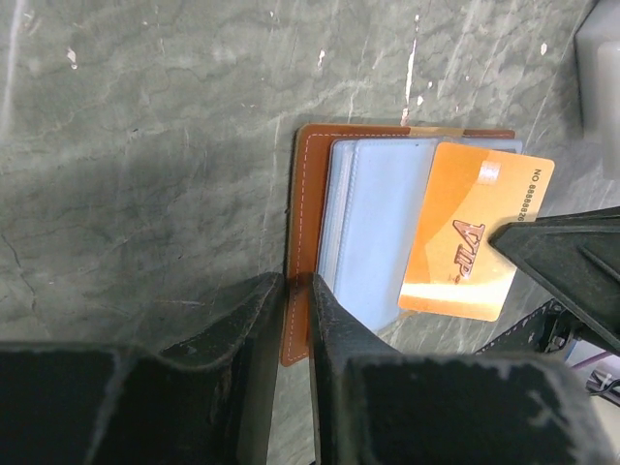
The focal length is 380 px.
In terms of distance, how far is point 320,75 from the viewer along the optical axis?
133 mm

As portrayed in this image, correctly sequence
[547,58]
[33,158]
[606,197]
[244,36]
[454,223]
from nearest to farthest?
[33,158]
[244,36]
[454,223]
[547,58]
[606,197]

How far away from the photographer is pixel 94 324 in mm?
114

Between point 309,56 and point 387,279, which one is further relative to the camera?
point 387,279

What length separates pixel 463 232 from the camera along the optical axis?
0.601ft

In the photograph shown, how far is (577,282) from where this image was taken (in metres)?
0.177

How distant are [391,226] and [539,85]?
150mm

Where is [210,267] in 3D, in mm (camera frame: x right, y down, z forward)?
(-34, 11, 132)

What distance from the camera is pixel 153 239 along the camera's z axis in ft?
0.382

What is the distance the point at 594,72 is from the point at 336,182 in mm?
211

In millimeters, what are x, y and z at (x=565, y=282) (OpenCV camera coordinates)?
(121, 22, 178)

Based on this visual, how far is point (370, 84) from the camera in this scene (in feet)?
0.487

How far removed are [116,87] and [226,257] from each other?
63mm

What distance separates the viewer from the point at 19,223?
0.094 m

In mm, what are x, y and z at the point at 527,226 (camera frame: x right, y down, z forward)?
(102, -4, 175)

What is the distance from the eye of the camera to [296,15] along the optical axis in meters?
0.120

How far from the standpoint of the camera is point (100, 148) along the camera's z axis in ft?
0.326

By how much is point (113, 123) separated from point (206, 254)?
0.163 ft

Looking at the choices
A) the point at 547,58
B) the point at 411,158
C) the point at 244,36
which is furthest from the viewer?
the point at 547,58

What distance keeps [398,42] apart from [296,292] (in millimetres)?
108

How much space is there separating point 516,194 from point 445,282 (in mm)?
54

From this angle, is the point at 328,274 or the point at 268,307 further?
the point at 328,274
